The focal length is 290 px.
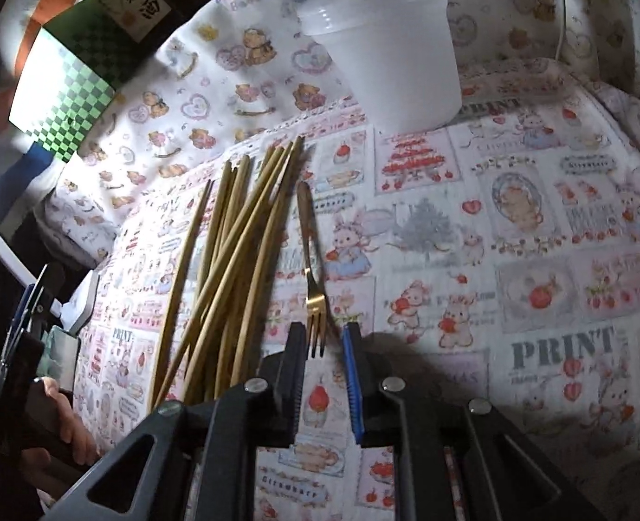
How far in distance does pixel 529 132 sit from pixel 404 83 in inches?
3.45

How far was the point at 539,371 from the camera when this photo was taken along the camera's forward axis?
3.32 inches

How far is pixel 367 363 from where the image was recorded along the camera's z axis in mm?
90

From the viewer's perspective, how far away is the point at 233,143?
29.4 centimetres

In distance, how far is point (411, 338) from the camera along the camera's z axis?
0.394ft

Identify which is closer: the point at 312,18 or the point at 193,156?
the point at 312,18

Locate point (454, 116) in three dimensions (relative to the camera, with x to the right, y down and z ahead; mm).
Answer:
(94, -100, 165)

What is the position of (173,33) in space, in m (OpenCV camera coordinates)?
(-0.134, -0.205, 0.170)

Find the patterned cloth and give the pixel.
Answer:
(535, 232)

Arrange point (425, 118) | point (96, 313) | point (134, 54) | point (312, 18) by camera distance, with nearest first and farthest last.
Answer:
point (312, 18) → point (425, 118) → point (134, 54) → point (96, 313)

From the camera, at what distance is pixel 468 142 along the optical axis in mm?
152

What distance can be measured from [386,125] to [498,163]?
0.081m

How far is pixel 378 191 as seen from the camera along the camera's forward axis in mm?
167

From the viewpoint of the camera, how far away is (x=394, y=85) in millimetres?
142

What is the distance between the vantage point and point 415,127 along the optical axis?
16.9cm

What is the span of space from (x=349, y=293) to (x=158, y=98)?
0.278m

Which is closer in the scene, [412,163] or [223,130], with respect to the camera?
[412,163]

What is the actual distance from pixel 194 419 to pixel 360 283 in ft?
0.338

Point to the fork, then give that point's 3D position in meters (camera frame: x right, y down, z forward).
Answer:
[315, 304], at (-0.002, 0.023, 0.150)
